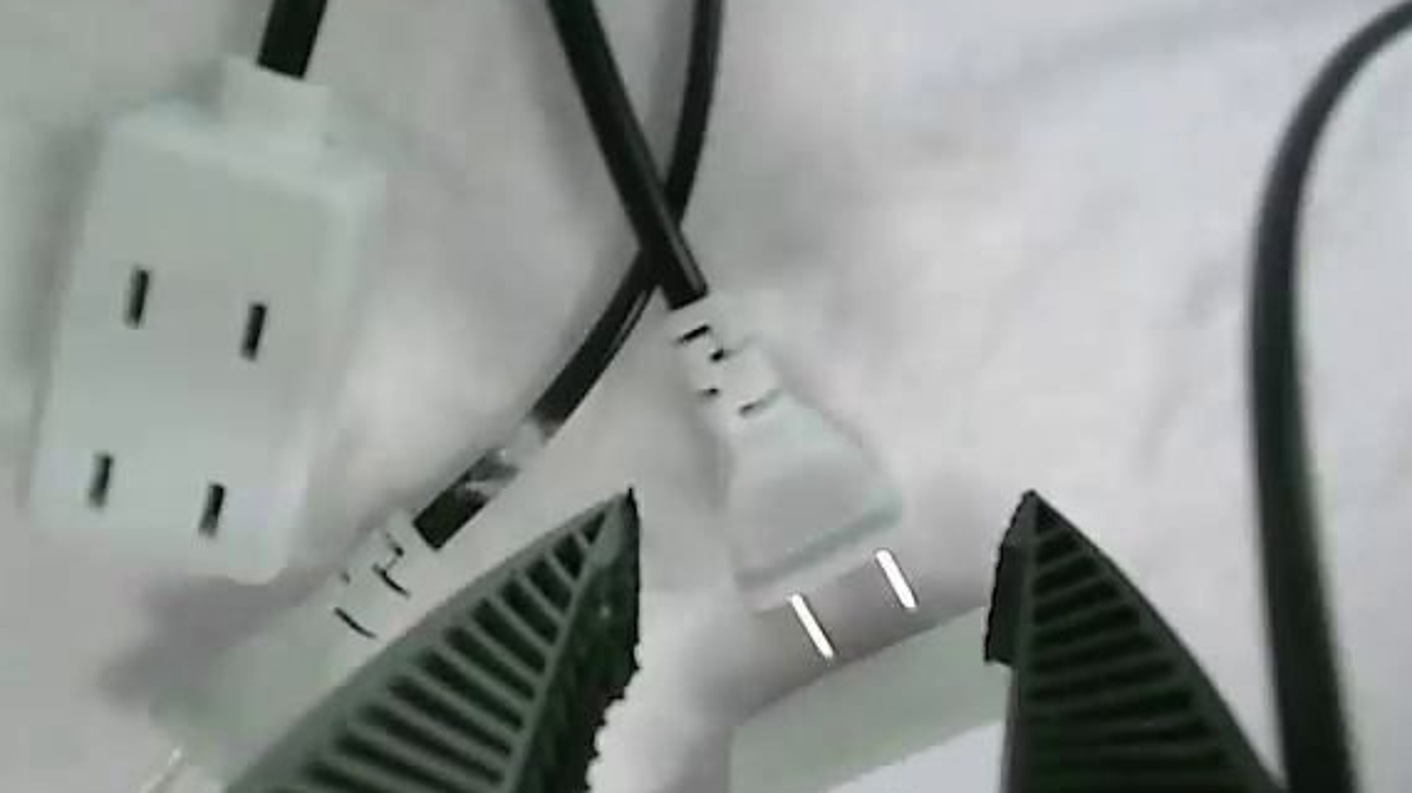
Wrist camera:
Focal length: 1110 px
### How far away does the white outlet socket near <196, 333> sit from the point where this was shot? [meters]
0.126 m.

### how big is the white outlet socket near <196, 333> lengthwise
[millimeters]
58 mm.

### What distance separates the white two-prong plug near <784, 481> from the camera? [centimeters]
14.7 cm.

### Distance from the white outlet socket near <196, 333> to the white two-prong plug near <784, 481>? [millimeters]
73 mm.

